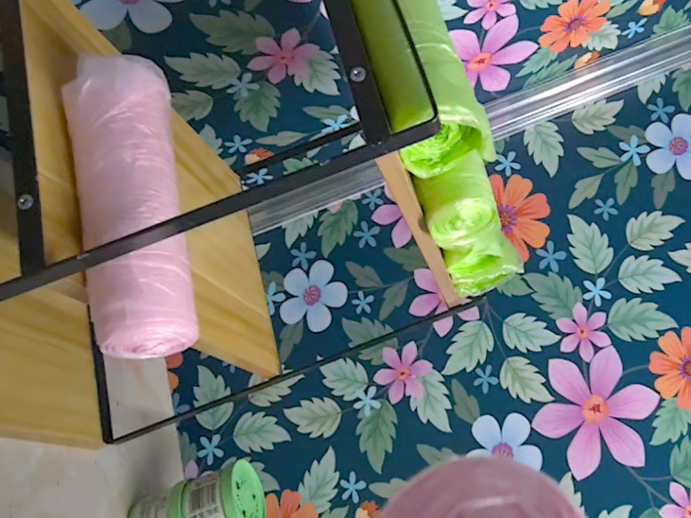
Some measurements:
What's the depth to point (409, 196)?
Point (409, 196) appears at a camera distance of 341 millimeters.

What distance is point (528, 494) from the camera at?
From where the picture was taken, point (528, 494) is about 84 millimeters away.

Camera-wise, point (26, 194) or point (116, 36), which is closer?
Of point (26, 194) and point (116, 36), the one in front from the camera's view is point (26, 194).

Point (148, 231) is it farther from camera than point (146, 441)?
No.

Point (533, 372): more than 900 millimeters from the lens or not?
No.

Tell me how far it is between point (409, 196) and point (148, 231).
The vector from point (409, 196) to point (148, 231) has a length of 128 millimeters.

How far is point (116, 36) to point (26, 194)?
Between point (116, 36) and point (26, 194), the distance is 299 millimeters.

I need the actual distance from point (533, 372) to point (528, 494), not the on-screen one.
In the real scene, point (533, 372) and point (528, 494) are separated by 694 millimeters, point to point.

